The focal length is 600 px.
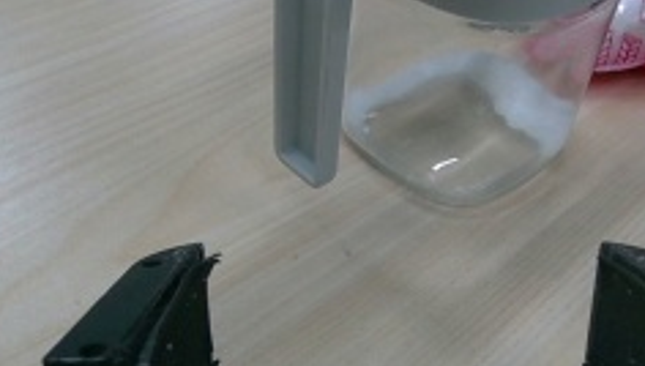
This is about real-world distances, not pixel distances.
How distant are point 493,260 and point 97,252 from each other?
12.3cm

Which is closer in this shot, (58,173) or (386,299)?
(386,299)

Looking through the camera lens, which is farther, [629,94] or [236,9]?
[236,9]

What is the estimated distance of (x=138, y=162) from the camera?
0.717ft

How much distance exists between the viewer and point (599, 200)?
0.199 meters

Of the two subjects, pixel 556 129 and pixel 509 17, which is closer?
pixel 509 17

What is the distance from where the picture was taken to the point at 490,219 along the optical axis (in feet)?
0.635

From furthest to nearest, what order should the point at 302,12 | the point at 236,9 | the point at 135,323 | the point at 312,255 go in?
the point at 236,9, the point at 312,255, the point at 302,12, the point at 135,323

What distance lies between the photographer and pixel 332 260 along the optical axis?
0.183m

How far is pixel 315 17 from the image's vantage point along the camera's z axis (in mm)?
143

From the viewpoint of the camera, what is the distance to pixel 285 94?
0.540ft

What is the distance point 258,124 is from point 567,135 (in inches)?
4.52

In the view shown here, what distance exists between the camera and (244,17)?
0.975 feet

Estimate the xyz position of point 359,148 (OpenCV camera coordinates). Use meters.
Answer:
(0.014, -0.012, 0.220)

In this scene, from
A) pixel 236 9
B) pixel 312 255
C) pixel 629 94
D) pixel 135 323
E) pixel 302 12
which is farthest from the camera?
pixel 236 9

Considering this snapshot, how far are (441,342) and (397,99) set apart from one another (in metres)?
0.115

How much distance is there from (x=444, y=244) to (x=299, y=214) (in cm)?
4.9

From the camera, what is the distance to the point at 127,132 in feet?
0.758

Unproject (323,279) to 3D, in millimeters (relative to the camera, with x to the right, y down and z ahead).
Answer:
(1, 29, 176)

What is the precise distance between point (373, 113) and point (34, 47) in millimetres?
157

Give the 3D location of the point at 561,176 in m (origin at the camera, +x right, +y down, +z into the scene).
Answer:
(0.086, -0.002, 0.209)

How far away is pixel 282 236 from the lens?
0.191 meters

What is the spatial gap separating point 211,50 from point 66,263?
0.127 meters
